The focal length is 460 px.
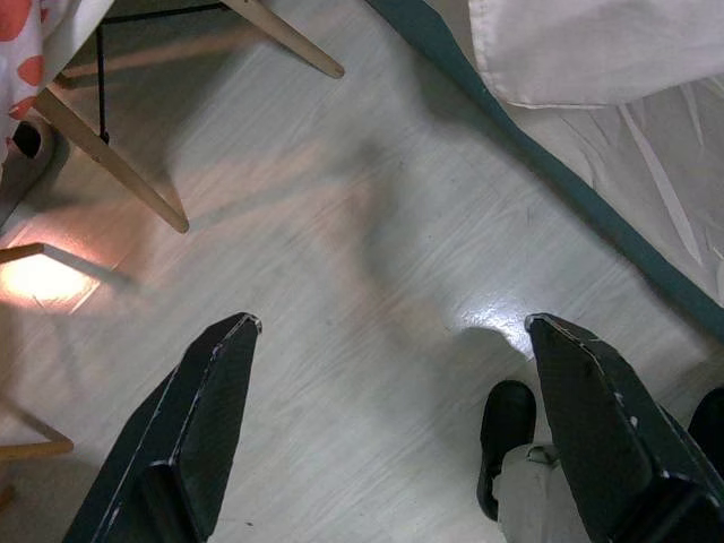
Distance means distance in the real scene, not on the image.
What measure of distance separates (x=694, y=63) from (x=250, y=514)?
79.5 cm

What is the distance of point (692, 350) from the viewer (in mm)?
631

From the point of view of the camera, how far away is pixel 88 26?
31.4 cm

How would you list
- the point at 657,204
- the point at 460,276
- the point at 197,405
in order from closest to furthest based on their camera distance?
the point at 197,405 → the point at 657,204 → the point at 460,276

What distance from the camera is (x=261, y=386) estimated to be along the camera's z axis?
2.427 feet

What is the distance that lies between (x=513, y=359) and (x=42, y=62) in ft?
2.039

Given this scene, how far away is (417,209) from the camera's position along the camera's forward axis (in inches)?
26.97

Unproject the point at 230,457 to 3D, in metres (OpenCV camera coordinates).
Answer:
(-0.027, 0.037, 0.090)

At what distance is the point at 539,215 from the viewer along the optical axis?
2.159 ft

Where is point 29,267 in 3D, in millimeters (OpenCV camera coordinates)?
(-609, -6, 830)

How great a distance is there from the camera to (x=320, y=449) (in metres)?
0.718

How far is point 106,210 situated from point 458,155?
1.976 ft

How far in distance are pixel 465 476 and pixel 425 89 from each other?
0.577 meters

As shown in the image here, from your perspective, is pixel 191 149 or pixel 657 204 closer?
pixel 657 204

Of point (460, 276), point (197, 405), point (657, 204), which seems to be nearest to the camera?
point (197, 405)

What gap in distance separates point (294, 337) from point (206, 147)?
1.143 ft

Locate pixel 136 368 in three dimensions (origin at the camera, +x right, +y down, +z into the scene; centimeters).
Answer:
(-39.3, 16.7, 78.6)

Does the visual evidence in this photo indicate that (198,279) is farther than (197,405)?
Yes

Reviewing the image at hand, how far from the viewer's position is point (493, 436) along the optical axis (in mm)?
632

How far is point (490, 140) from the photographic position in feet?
2.213

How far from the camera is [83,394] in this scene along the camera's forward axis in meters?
0.814

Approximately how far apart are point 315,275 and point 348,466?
29.9 cm
